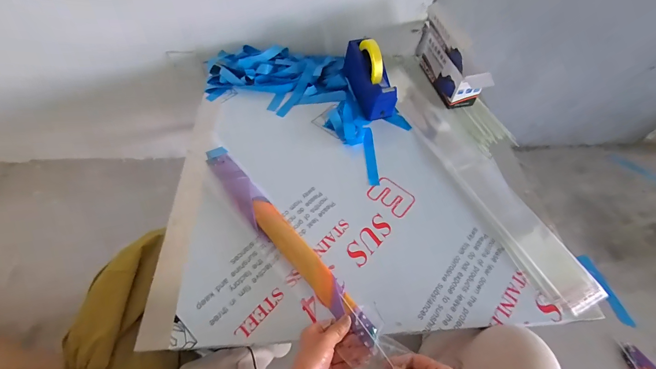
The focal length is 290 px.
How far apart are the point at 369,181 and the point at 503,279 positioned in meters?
0.313

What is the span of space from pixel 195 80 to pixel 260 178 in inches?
19.90

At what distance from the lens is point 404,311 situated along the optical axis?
0.503 meters

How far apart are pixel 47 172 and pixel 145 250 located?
2.763ft

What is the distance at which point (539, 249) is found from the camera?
22.48 inches

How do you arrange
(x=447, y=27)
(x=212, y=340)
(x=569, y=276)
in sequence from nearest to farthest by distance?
(x=212, y=340)
(x=569, y=276)
(x=447, y=27)

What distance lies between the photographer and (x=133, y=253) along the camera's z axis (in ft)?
1.907

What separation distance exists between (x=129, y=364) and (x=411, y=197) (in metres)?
0.608

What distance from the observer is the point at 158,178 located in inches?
45.80

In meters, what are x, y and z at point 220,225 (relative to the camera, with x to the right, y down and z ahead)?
(-0.211, 0.081, 0.576)

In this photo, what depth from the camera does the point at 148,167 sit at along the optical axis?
3.821 ft

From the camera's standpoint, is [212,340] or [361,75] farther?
[361,75]

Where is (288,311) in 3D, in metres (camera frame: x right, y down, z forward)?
(-0.068, 0.216, 0.498)

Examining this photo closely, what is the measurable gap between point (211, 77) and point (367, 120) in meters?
0.462

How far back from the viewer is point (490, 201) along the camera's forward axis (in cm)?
61.8

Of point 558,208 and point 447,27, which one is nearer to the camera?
point 447,27

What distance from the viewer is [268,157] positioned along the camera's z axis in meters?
0.679

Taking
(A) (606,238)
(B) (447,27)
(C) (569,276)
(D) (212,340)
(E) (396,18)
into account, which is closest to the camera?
(D) (212,340)

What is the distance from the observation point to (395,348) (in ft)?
1.411

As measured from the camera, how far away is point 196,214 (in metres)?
0.581

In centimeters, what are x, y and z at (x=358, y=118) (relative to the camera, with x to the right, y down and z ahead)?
(7.7, -16.6, 74.2)

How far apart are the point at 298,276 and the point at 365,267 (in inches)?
4.93

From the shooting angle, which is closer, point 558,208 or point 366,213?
point 366,213
